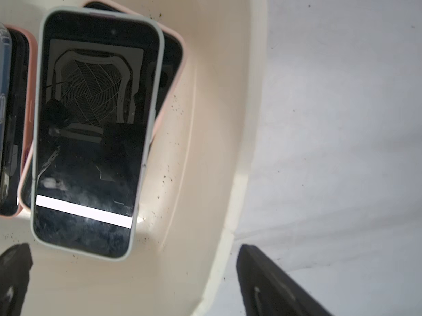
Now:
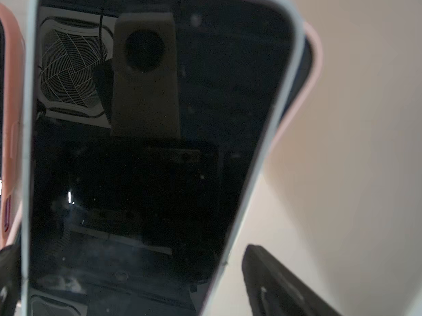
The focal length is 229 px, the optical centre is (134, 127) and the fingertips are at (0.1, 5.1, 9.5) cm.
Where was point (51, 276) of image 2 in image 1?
[48, 178]
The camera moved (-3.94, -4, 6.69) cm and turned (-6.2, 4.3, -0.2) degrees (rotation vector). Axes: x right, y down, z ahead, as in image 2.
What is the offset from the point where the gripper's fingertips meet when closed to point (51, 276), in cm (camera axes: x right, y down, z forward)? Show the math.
In image 1: (48, 178)
Lens distortion: small
Corrected for the turn = (48, 178) rotated by (6.2, -4.3, 0.2) degrees = (29, 153)
Shift in y = 153 − 276 = -123 px
Pixels from centre = 153 − 127 = 26 px
Depth = (focal length × move down − pixels from centre × move ahead) ÷ shift = (229 × (-4) − 26 × 6.69) ÷ (-123) = (-916 − 173.94) ÷ (-123) = -1089.94 ÷ (-123) = 8.9 cm
Right of the camera ≈ -3.2 cm
Down from the camera ≈ 5.4 cm
Offset = (right, down, depth) − fingertips = (-3.2, 5.4, 8.9) − (0.1, 5.1, 9.5) = (-3.3, 0.3, -0.6) cm
Between the fingers? maybe
